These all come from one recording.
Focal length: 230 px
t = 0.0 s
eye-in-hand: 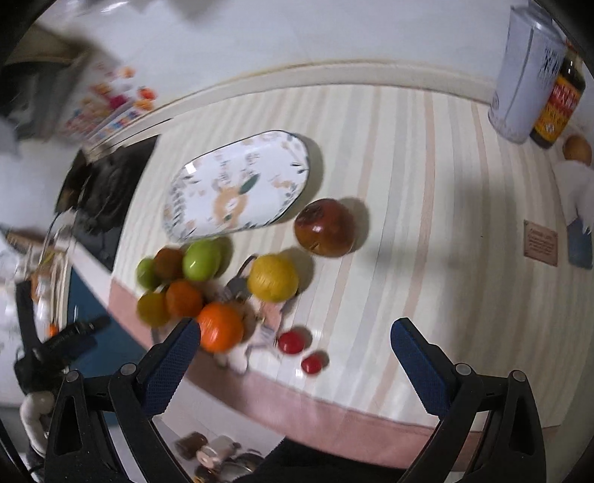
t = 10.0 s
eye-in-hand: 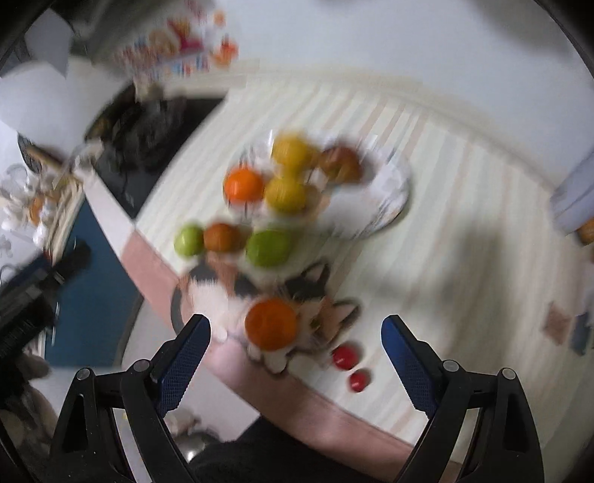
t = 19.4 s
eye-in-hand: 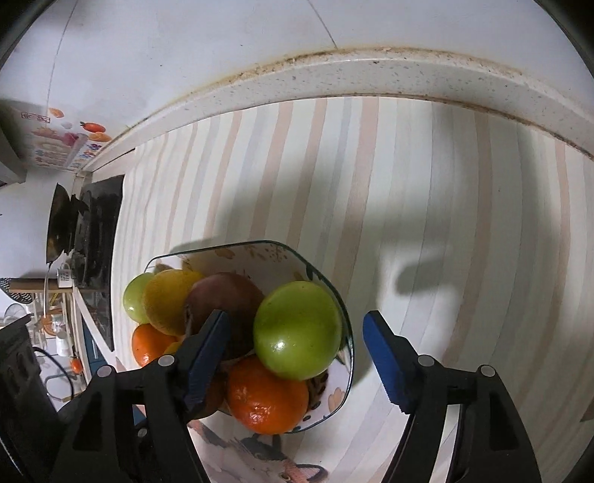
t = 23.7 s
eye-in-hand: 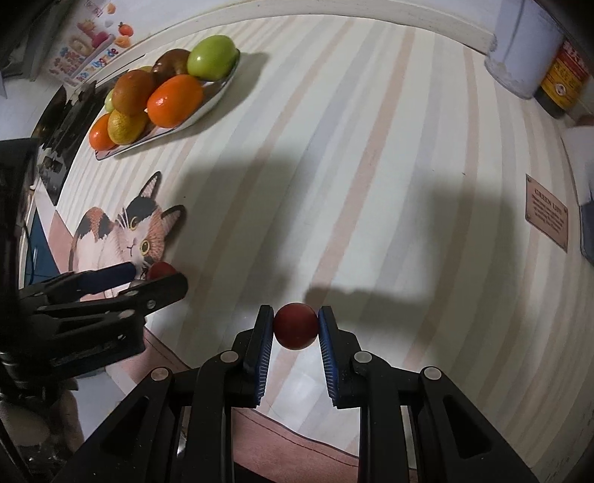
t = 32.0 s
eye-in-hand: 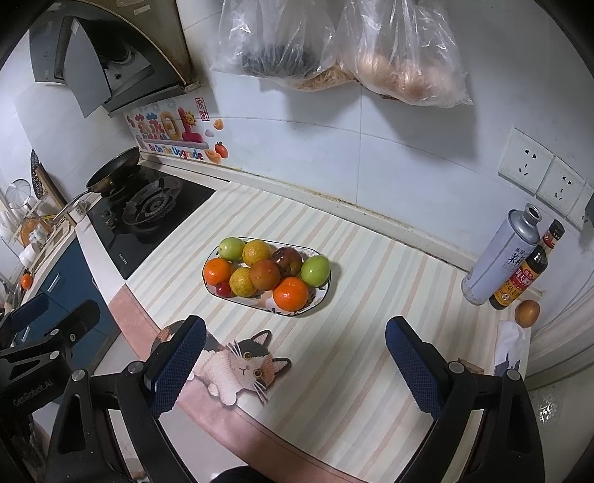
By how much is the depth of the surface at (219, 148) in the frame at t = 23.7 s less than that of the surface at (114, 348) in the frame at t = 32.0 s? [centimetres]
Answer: 92.7 cm
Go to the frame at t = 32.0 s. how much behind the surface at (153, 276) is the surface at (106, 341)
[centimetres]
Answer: 57.0 cm
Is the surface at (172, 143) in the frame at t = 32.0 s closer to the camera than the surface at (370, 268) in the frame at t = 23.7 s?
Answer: Nope
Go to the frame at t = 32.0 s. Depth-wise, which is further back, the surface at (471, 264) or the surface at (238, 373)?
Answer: The surface at (471, 264)
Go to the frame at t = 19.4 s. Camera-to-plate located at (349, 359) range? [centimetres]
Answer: 13.0 cm
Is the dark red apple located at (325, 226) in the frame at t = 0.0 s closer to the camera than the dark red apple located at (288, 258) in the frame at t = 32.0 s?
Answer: Yep
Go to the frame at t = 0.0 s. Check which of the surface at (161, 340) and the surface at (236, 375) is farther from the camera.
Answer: The surface at (161, 340)
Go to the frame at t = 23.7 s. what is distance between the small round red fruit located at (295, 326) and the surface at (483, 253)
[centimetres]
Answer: 14.5 cm
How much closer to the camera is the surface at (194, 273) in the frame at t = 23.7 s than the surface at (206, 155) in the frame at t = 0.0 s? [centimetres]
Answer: 19.0 cm
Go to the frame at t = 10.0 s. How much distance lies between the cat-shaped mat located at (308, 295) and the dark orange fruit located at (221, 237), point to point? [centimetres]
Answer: 14.1 cm
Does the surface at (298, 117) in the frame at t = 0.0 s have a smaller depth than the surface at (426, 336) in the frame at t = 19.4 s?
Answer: Nope
